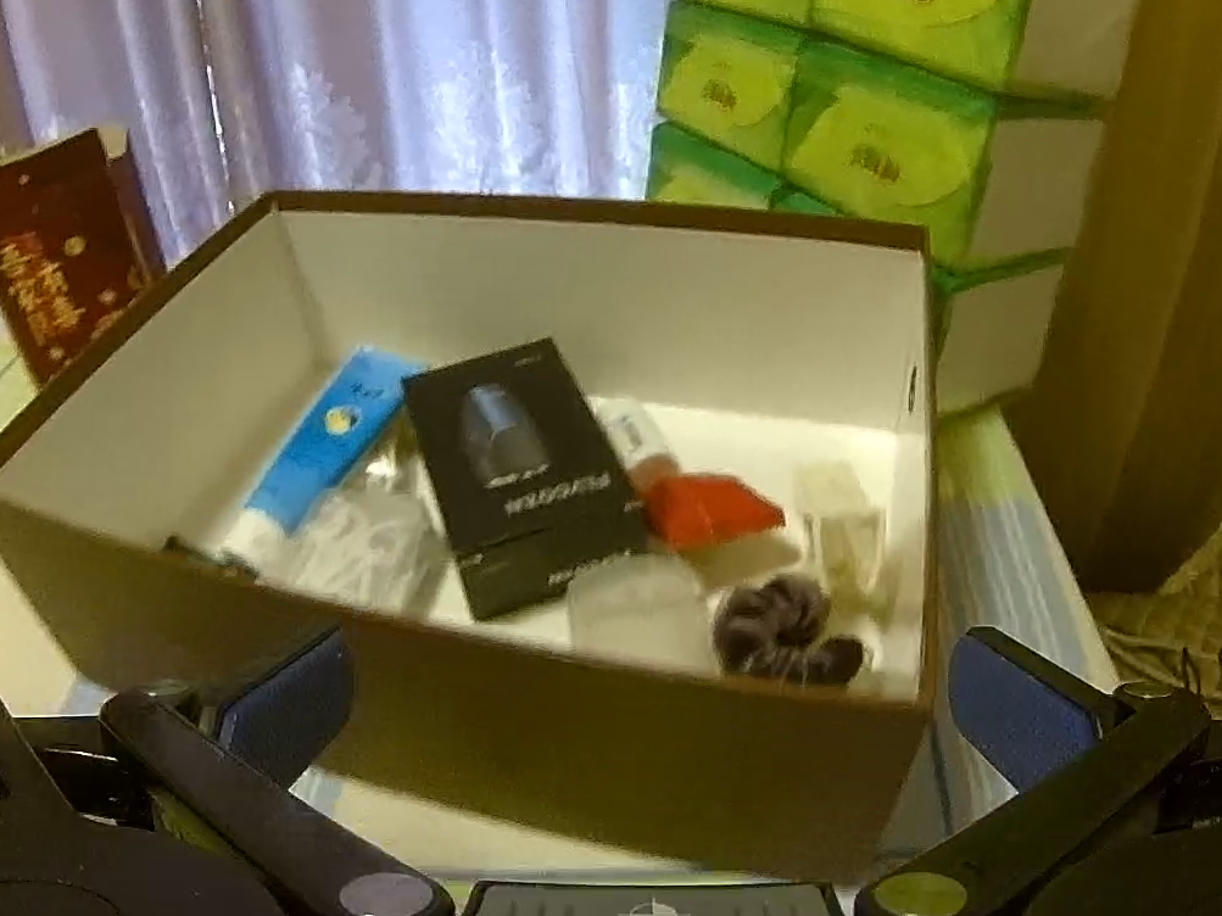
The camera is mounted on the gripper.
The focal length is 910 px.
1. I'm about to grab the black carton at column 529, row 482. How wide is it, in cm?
7.7 centimeters
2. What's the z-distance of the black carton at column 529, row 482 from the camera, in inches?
14.7 inches
